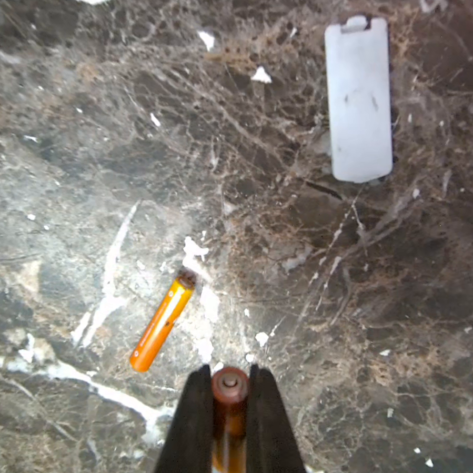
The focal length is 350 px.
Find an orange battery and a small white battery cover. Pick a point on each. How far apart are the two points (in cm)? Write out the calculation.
Orange battery: pixel (172, 306), depth ≈ 15.9 cm
Small white battery cover: pixel (354, 41), depth ≈ 14.3 cm
Gap across the image ≈ 13.0 cm
Depth gap = 15.9 - 14.3 = 1.6 cm
Total distance = √(gap across the image² + depth gap²) = √(13.0² + 1.6²) = 13.1 cm
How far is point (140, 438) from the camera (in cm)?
17.3
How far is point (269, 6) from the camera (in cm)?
15.3
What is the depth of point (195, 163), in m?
0.161
